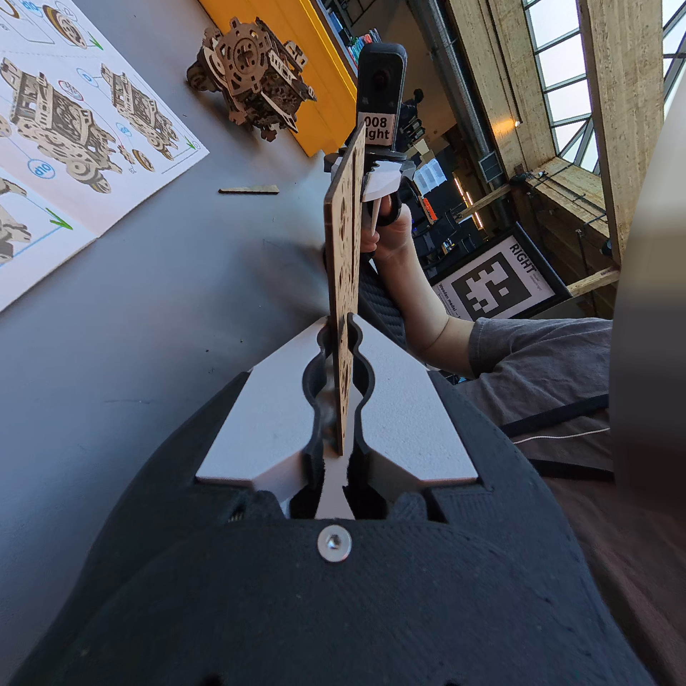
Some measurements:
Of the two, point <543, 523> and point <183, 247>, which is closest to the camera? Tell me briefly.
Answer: Should be point <543, 523>.
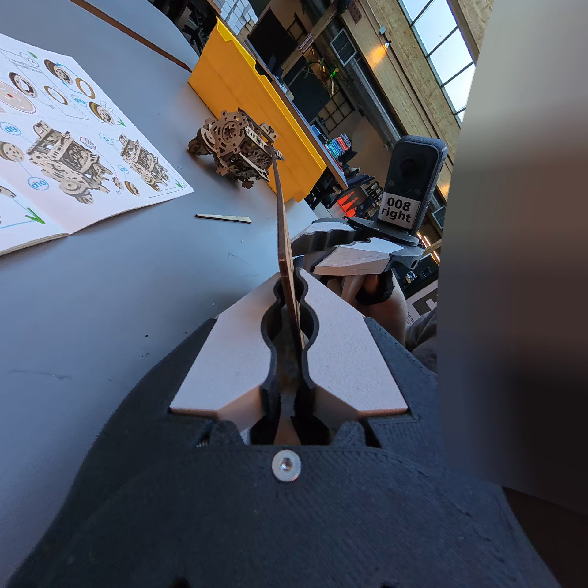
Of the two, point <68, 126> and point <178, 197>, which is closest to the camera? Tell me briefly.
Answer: Should be point <68, 126>.
